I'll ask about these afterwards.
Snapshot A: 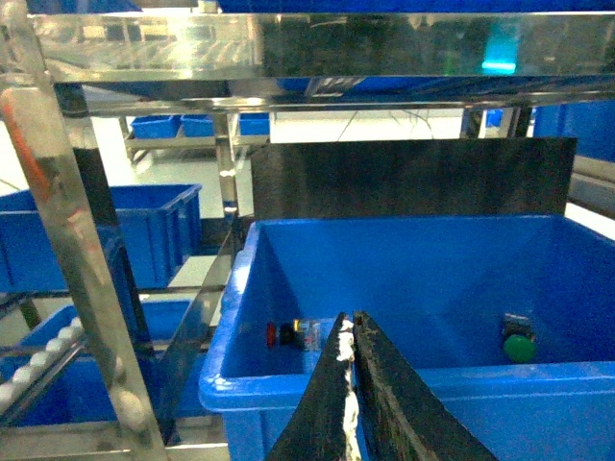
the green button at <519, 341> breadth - 3.9 centimeters
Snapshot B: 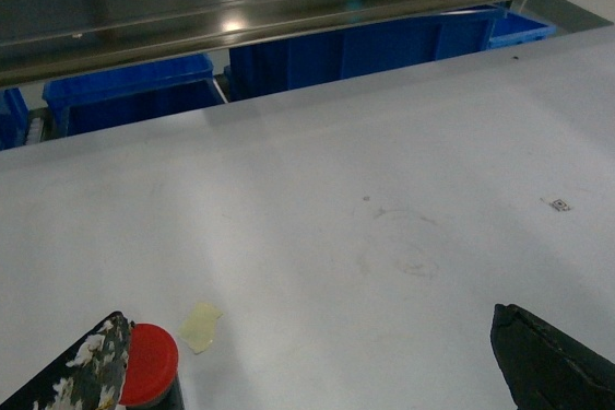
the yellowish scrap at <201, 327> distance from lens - 28.9 centimeters
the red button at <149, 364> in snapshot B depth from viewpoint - 19.8 centimeters
